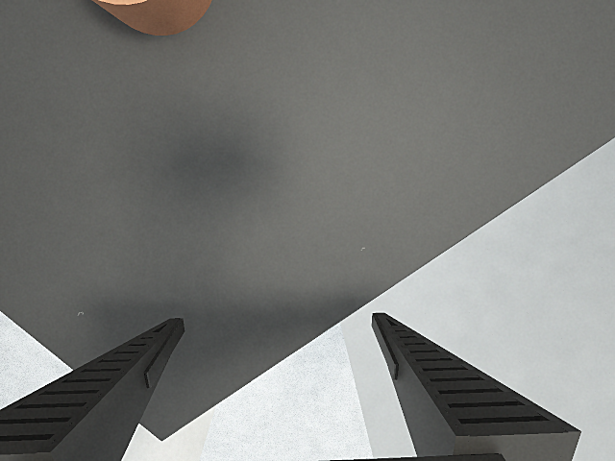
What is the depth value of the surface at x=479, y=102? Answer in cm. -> 13.2 cm
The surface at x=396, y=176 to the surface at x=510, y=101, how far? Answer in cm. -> 5.9 cm
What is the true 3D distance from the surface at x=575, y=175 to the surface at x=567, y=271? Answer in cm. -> 30.6 cm
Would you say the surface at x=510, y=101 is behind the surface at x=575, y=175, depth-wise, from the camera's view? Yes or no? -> no
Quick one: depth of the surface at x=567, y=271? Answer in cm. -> 48.1 cm
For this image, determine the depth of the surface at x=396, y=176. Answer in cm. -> 13.9 cm
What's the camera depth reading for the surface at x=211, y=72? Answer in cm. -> 12.4 cm
